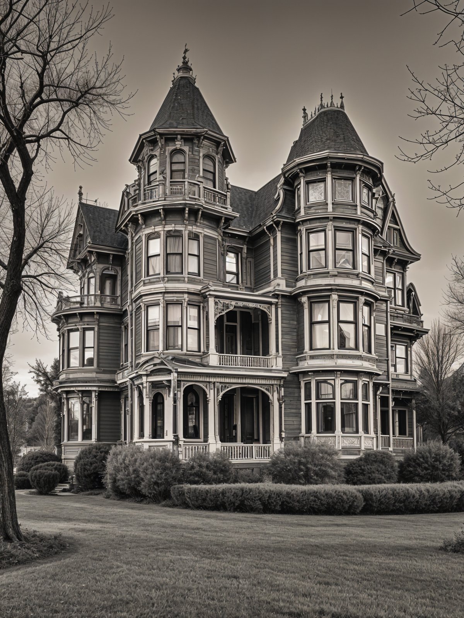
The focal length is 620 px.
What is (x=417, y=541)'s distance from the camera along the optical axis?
1323cm

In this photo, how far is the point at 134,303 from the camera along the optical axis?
99.5 feet

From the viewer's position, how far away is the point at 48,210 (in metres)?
15.5

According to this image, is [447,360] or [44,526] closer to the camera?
[44,526]

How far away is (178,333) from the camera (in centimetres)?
2811

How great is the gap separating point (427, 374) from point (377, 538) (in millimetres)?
28615

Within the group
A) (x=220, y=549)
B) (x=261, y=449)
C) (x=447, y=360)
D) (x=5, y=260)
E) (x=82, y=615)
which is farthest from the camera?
(x=447, y=360)

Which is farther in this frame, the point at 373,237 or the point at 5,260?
the point at 373,237

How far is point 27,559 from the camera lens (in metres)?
11.3

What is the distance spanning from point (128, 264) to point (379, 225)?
13.1 metres

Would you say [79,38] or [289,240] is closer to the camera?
[79,38]

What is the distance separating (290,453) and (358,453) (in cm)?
597

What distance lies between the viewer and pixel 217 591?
8961 mm

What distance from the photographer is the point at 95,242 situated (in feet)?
113

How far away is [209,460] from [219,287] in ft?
28.3

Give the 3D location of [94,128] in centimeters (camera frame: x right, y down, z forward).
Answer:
(-317, -416, 1431)

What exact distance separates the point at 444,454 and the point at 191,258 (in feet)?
47.0

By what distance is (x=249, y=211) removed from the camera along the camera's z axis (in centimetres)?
3412

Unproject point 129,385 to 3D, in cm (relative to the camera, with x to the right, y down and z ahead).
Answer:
(-496, 371, 2998)

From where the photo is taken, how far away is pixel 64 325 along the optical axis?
115 feet

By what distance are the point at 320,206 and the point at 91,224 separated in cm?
1368

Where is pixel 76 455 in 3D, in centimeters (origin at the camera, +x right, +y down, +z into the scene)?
(-791, 749, 3158)

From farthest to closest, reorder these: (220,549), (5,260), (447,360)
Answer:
(447,360)
(5,260)
(220,549)
